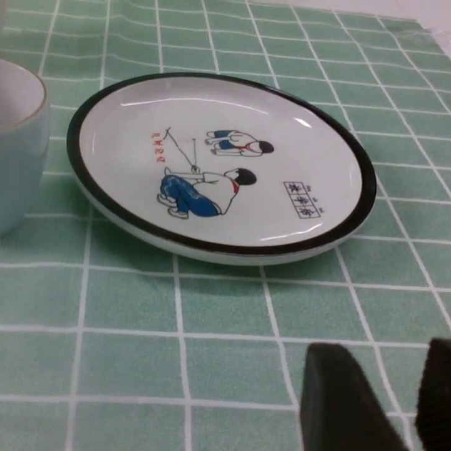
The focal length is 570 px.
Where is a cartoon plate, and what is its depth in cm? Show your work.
Pixel: (217, 166)
Edge pixels: (67, 138), (374, 200)
Size in the image = sqrt((374 - 67)**2 + (200 - 138)**2) = 313 px
Actual size ~ 18.4 cm
Distance = focal length * actual size / size in the image = 570 * 18.4 / 313 = 33.5 cm
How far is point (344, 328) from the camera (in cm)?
28.9
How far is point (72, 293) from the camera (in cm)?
28.0
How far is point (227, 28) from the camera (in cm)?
54.3
